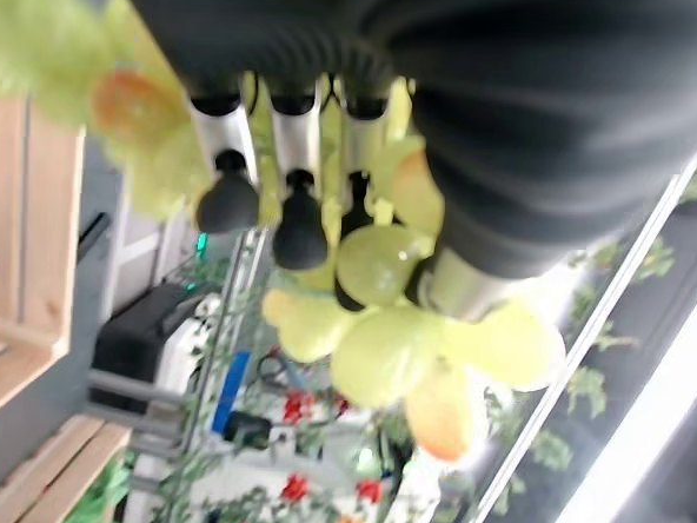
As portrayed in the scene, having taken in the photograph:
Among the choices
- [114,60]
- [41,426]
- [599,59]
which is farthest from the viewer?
[41,426]

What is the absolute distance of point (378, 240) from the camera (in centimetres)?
11.4

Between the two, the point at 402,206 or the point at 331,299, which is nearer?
the point at 402,206

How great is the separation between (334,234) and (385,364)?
0.183ft

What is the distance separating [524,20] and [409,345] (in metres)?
0.089

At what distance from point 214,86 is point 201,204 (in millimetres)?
34

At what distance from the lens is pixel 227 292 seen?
1033mm

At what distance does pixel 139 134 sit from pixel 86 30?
0.050 metres

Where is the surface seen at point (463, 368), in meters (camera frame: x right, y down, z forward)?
(0.041, 0.038, 0.128)

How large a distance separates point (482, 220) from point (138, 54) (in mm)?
149

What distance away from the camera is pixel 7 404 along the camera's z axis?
1.607 feet

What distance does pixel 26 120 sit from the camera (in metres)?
0.342

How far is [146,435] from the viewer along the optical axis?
3.440 ft

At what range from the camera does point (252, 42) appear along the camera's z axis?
75 mm

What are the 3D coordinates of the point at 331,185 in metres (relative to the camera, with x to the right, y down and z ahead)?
(-0.007, -0.030, 0.152)

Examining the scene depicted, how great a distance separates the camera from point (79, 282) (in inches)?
24.49

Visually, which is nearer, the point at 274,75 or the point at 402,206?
the point at 274,75

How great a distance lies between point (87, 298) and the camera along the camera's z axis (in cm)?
66.0

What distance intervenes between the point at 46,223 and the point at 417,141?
408mm

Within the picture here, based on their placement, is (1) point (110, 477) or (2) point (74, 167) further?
(1) point (110, 477)

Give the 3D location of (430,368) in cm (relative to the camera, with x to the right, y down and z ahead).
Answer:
(2.9, 3.8, 12.8)

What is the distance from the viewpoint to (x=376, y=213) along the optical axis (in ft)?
0.465

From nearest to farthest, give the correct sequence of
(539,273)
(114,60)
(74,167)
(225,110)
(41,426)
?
(539,273) → (225,110) → (114,60) → (74,167) → (41,426)
